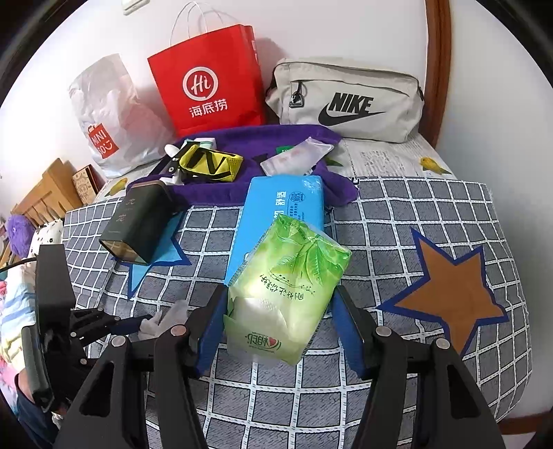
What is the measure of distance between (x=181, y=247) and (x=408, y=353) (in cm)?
29.0

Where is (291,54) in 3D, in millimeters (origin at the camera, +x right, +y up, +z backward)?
(28, 463, -400)

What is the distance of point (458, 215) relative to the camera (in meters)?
0.25

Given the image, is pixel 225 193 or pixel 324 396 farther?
pixel 225 193

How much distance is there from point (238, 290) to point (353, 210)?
0.703 feet

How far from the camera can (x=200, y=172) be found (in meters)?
0.32

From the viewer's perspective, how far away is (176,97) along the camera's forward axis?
0.38 meters

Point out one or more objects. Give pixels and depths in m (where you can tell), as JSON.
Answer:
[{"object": "grey checked cover", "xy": [431, 214], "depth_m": 0.256}, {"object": "plain white wall", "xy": [345, 31]}]

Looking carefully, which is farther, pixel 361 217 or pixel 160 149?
pixel 160 149

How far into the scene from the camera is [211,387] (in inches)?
6.49

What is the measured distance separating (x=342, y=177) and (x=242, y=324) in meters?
0.25

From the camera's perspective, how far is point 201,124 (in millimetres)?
442

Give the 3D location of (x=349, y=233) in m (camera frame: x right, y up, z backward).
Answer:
(0.086, 0.001, -0.256)

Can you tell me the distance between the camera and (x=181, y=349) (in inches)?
2.59

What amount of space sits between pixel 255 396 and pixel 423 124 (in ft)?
2.50

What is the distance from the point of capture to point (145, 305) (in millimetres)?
224

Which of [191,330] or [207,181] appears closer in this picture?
[191,330]

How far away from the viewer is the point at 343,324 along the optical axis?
93mm
